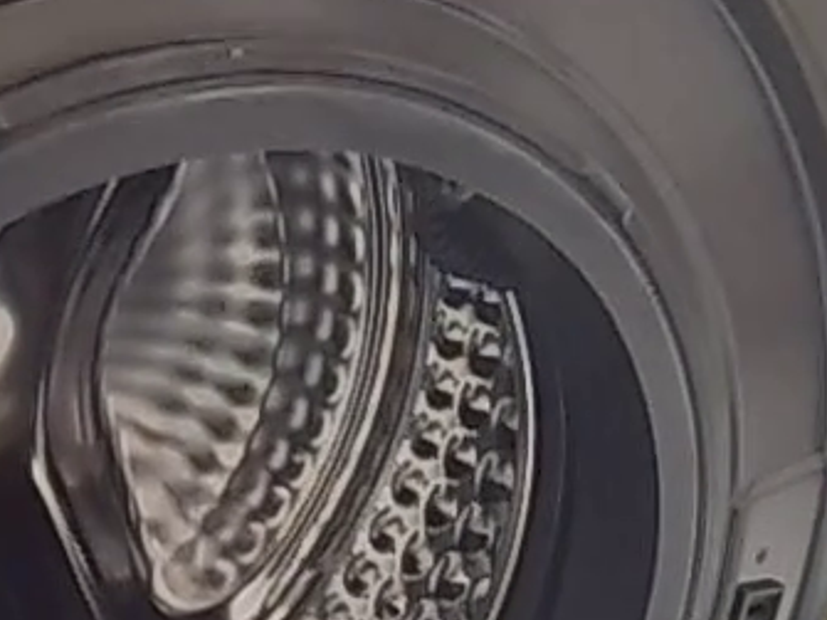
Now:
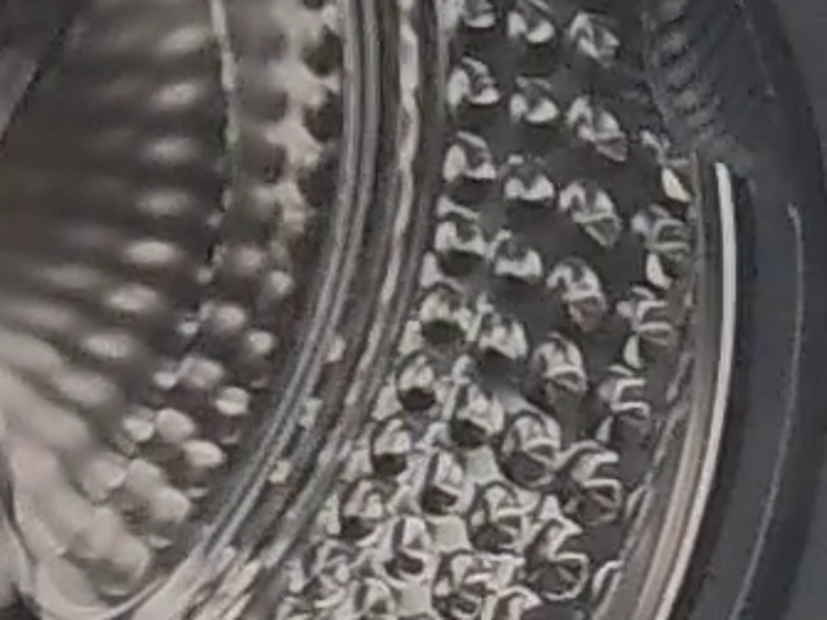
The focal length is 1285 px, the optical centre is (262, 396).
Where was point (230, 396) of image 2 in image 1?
[277, 471]
